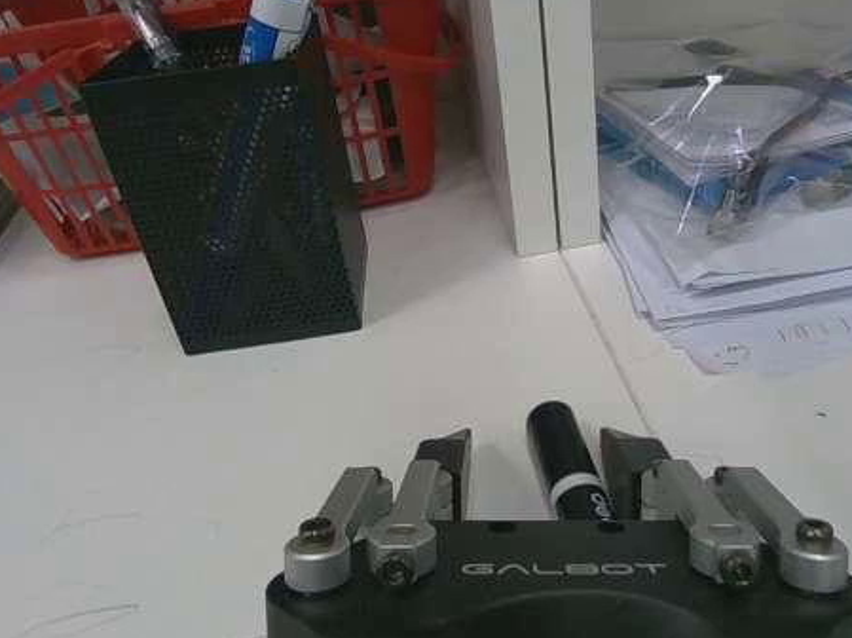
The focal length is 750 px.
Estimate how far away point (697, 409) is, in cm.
24.2
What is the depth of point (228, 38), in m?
0.303
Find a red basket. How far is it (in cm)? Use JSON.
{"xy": [10, 54], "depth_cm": 30.0}
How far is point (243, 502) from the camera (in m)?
0.229
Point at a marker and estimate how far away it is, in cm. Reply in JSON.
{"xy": [579, 498], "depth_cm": 18.0}
